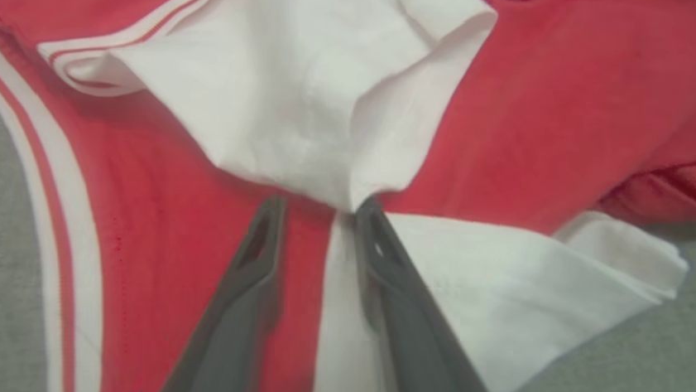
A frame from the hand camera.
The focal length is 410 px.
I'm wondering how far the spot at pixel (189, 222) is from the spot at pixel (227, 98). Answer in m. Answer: approx 0.040 meters
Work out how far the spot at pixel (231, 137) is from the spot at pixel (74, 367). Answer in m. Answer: Approximately 0.072 meters.
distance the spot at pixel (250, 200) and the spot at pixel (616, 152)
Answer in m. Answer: About 0.112 meters.
